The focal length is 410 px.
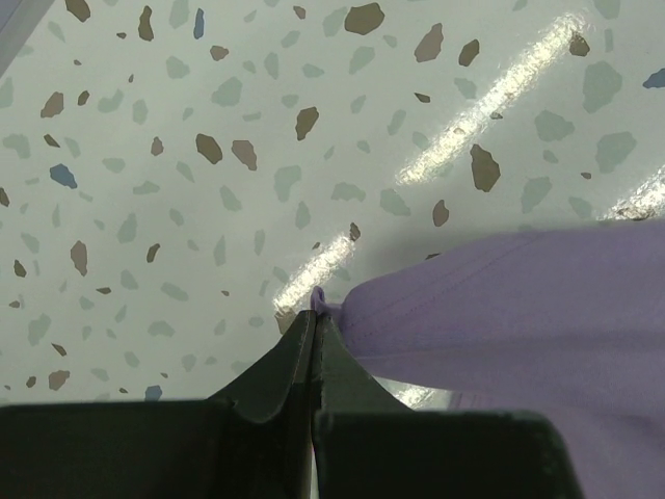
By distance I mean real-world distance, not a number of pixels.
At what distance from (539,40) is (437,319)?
0.151 meters

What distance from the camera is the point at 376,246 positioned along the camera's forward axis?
229 mm

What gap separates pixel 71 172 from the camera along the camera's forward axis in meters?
0.257

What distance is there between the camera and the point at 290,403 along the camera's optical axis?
0.071m

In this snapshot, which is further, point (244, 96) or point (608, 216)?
point (244, 96)

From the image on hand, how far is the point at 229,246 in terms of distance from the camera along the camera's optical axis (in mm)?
244

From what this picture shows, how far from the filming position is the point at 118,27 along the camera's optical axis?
24.0cm

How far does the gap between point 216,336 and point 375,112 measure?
164mm

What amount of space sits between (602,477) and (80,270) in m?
0.344

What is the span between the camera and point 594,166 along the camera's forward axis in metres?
0.204

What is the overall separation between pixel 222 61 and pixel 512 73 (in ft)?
0.521

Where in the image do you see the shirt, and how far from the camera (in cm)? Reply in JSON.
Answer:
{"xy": [520, 312], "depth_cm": 21.8}

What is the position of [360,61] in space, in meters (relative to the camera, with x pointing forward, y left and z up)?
(0.218, -0.011, 0.103)

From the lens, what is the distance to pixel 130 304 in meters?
0.261

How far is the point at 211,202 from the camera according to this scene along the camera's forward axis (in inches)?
9.55

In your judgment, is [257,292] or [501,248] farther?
[257,292]

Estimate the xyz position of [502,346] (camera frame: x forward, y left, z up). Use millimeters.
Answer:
(222, -90, -52)

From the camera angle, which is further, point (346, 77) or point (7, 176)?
point (7, 176)
